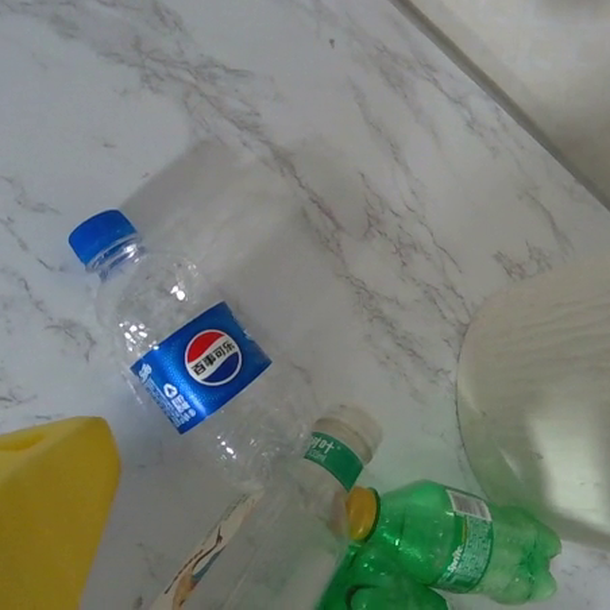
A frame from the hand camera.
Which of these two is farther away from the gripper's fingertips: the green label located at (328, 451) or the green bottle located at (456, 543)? The green bottle
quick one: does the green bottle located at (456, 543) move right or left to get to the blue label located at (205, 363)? Left
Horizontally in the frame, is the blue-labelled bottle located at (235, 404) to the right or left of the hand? Left
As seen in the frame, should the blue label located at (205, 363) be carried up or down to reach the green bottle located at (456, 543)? Down
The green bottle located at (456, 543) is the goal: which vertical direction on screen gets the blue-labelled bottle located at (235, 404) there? Down
